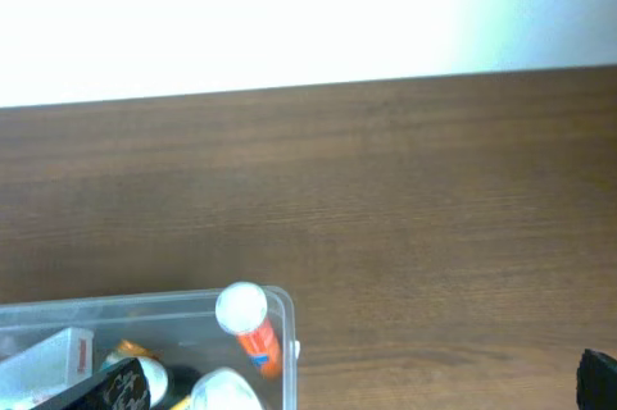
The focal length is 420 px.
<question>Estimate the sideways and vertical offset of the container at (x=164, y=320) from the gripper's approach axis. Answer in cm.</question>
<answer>Left 15.9 centimetres / down 15.3 centimetres.</answer>
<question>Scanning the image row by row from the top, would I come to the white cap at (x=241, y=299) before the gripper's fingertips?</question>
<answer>Yes.</answer>
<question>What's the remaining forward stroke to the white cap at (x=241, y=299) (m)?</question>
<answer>0.166 metres.</answer>
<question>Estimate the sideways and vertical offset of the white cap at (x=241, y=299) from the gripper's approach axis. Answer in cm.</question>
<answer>Left 7.1 centimetres / down 9.0 centimetres.</answer>
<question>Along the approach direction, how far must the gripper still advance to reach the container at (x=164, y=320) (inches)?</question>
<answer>8.8 inches.</answer>
